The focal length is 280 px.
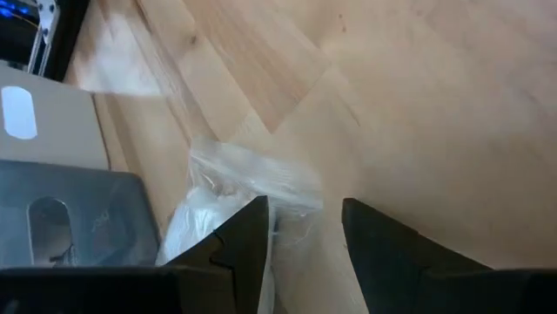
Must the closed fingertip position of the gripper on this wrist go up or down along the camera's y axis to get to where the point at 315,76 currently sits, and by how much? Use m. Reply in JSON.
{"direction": "up", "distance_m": 0.056}

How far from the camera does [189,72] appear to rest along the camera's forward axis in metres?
0.19

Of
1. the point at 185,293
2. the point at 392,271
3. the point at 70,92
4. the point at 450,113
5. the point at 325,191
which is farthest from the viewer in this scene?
the point at 70,92

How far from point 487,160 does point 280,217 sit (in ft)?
0.28

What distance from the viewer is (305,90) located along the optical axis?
130 mm

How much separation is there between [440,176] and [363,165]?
0.03 metres

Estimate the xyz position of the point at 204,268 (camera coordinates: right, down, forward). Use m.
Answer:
(-0.016, 0.022, 0.057)

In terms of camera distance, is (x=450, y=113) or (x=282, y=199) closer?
(x=450, y=113)

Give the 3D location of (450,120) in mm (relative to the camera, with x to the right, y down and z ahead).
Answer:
(56, -13, 93)

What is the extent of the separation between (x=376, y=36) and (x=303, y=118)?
44 millimetres

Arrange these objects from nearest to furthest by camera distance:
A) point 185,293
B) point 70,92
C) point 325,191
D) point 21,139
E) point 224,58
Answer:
point 185,293 → point 325,191 → point 224,58 → point 21,139 → point 70,92

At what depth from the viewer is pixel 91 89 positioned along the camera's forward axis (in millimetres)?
304

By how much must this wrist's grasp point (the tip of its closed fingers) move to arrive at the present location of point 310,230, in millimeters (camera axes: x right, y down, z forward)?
(3, 12, 15)

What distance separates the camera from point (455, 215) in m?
0.09

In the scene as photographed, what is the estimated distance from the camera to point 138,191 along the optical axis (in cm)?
21.8

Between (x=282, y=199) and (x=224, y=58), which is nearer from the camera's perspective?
(x=282, y=199)

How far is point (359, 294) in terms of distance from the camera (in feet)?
0.36

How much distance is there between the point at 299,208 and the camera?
0.13 metres

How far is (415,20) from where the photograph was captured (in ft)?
0.33

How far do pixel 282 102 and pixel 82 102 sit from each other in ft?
0.81

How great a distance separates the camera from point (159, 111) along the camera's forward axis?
0.21 m

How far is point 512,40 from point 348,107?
2.14 inches

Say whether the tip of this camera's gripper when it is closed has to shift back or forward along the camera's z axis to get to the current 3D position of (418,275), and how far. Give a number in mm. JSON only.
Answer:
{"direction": "back", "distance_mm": 51}

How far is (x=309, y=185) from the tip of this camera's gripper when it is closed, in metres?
0.02

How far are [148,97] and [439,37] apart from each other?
0.672ft

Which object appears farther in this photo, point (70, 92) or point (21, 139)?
point (70, 92)

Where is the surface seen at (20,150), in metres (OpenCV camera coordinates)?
(-0.195, -0.007, 0.209)
